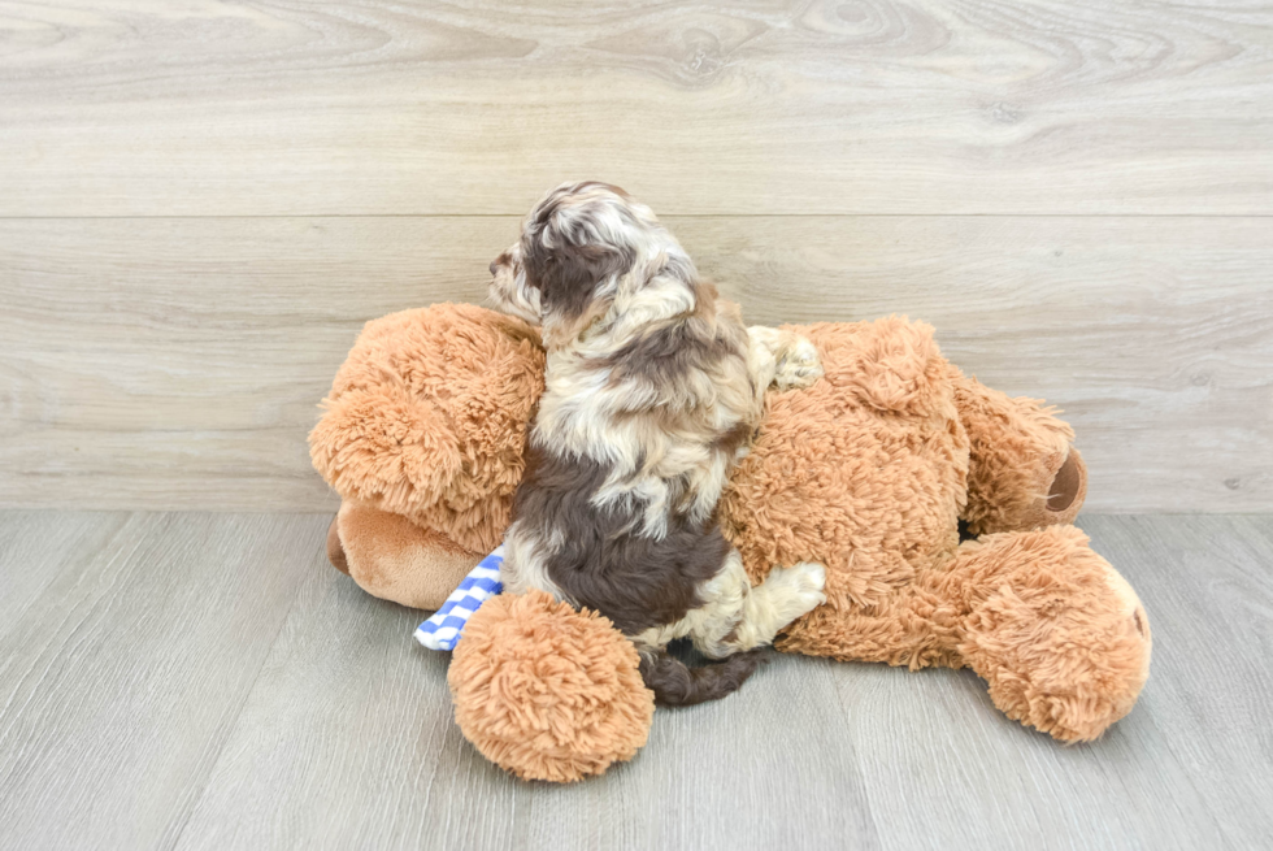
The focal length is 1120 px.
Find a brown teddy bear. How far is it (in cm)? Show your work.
Location: (777, 506)
Endpoints: (316, 467), (1121, 577)
Apparent span = √((1121 - 316)² + (577 - 467)²) = 812 px
Actual span ≈ 46.7 cm
Depth = focal length × actual span / apparent span = 1120 × 46.7 / 812 = 64.4 cm
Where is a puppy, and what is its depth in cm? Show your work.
Location: (643, 439)
Endpoints: (589, 182), (702, 700)
Apparent span = √((702 - 589)² + (700 - 182)²) = 530 px
Actual span ≈ 28.8 cm
Depth = focal length × actual span / apparent span = 1120 × 28.8 / 530 = 60.9 cm
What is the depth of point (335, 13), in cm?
68.7
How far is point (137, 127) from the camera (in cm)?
72.2
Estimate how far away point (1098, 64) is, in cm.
68.7
